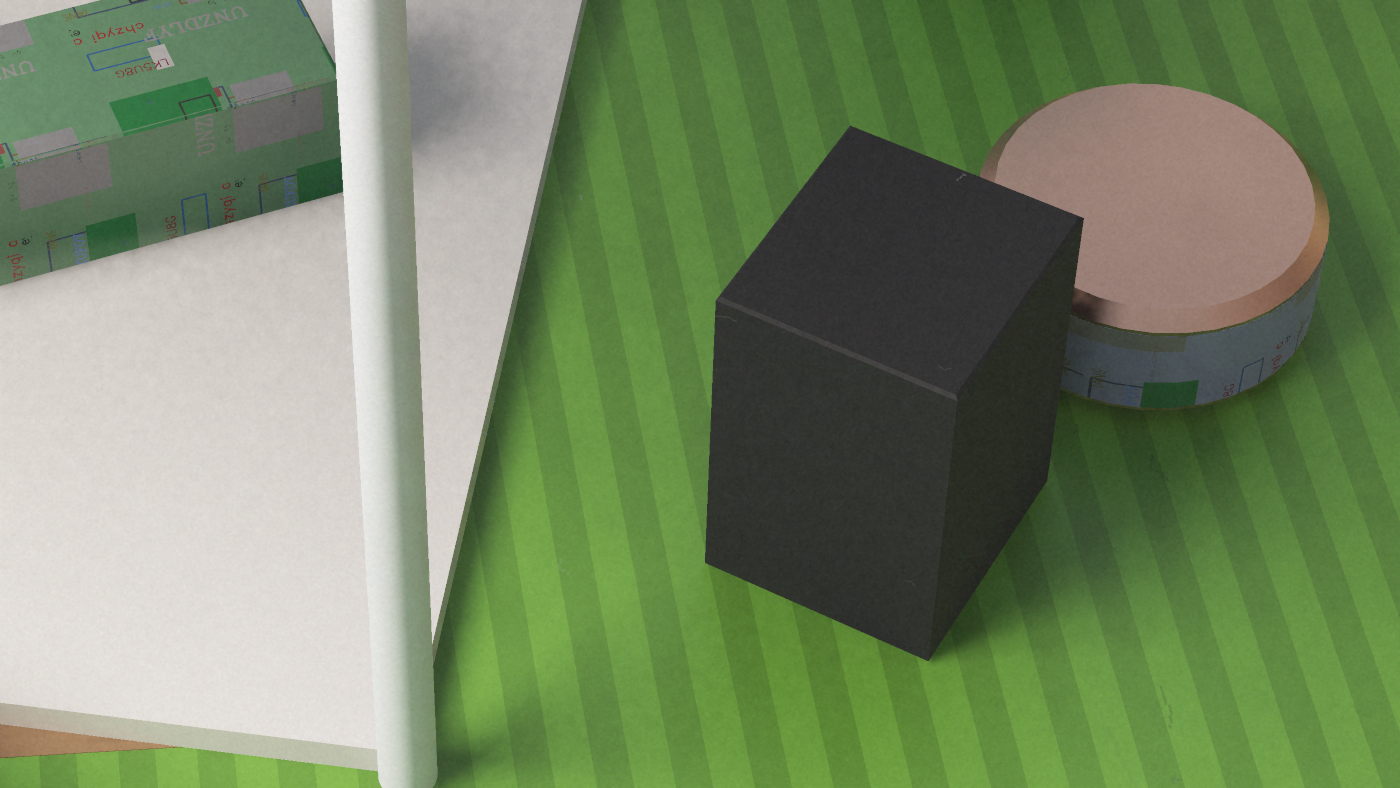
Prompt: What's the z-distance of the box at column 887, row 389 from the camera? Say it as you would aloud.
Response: Eight hundred twenty-two millimetres

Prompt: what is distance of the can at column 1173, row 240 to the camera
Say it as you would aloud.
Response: Nine hundred twenty-three millimetres

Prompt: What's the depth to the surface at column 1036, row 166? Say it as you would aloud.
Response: Nine hundred thirty-eight millimetres

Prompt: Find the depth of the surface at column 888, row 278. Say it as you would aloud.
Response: Eight hundred thirty-six millimetres

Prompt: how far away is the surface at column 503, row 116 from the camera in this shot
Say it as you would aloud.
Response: Nine hundred eighty-four millimetres

